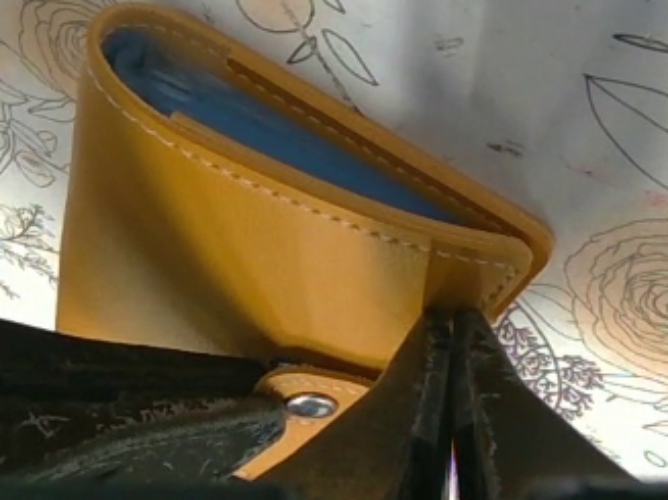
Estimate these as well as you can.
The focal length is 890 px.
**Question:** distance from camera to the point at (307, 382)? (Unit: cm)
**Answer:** Approx. 15.9 cm.

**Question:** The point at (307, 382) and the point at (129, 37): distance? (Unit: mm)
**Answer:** Approx. 65 mm.

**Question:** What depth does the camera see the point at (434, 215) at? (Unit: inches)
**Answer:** Approx. 5.3 in.

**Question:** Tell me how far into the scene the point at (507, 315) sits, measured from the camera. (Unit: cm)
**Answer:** Approx. 15.4 cm.

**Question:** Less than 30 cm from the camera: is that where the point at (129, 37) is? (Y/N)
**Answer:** Y.

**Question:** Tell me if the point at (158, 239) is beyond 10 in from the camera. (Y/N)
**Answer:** N.

